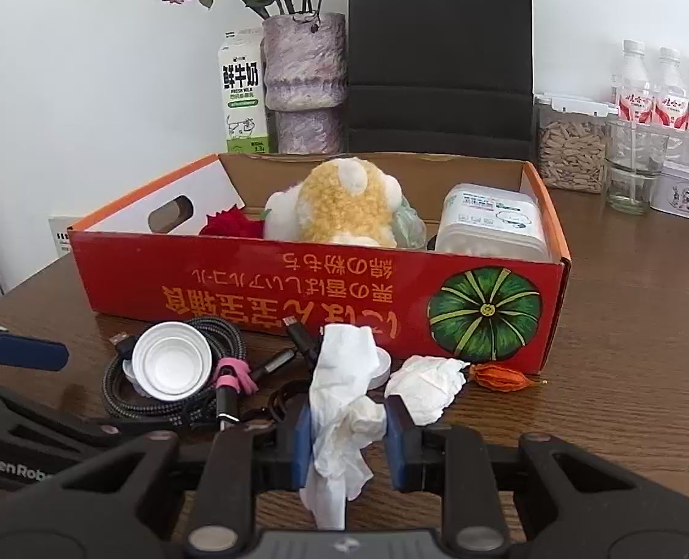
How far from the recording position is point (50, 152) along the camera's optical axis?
1.035 meters

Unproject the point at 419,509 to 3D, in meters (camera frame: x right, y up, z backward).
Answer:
(0.031, -0.095, -0.169)

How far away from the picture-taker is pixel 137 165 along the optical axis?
947 mm

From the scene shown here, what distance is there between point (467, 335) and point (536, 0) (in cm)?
58.7

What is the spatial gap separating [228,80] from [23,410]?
25.81 inches

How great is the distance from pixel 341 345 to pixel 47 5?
125.7 cm

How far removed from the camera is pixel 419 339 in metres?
0.246

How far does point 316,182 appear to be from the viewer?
10.77 inches

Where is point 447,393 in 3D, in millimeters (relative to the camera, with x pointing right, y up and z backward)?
(49, -54, -208)

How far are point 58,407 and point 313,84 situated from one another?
0.543m

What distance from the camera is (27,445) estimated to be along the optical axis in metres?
0.113

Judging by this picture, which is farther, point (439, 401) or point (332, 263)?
point (332, 263)

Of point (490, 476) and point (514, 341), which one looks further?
point (514, 341)

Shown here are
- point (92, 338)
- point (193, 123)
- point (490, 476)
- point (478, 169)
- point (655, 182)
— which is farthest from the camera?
point (193, 123)

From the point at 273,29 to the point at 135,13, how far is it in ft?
1.419

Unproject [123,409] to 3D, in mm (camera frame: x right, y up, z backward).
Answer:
(-118, -68, -215)

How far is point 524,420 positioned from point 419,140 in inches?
18.58

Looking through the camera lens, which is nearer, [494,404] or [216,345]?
[494,404]

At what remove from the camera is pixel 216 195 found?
464mm

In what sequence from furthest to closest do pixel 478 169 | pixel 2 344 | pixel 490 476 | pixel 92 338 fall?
pixel 478 169
pixel 92 338
pixel 2 344
pixel 490 476

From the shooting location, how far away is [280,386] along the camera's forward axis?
0.240 m

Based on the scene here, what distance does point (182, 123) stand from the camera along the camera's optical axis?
857 millimetres

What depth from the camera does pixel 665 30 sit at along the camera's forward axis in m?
0.478
